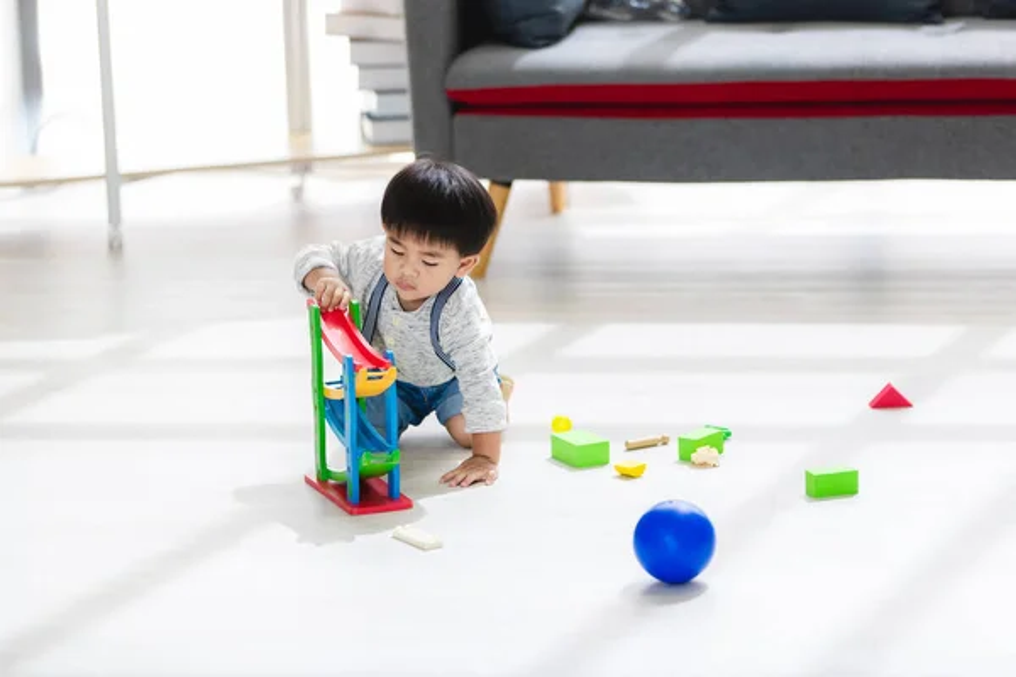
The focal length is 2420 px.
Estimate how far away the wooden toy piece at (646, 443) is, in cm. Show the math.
Opposite edges: (624, 446), (669, 439)
Real size: about 6.0 cm
Size in pixels = sqrt((669 - 624)^2 + (446 - 439)^2) = 46 px
Distance from the camera = focal length * real size / size in pixels = 2420 * 6.0 / 46 = 315.7 cm
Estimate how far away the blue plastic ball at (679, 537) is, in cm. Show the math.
Opposite edges: (674, 499), (674, 584)
Real size: about 9.4 cm
Size in pixels = 584 - 499 = 85 px
Distance from the camera = focal length * real size / size in pixels = 2420 * 9.4 / 85 = 267.6 cm
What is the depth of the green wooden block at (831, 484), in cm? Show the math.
Opposite edges: (804, 485), (859, 483)
Real size: about 6.6 cm
Size in pixels = sqrt((859 - 804)^2 + (485 - 483)^2) = 55 px
Distance from the camera = focal length * real size / size in pixels = 2420 * 6.6 / 55 = 290.4 cm
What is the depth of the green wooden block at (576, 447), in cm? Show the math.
Opposite edges: (550, 448), (609, 448)
Real size: about 7.6 cm
Size in pixels = 609 - 550 = 59 px
Distance from the camera = focal length * real size / size in pixels = 2420 * 7.6 / 59 = 311.7 cm
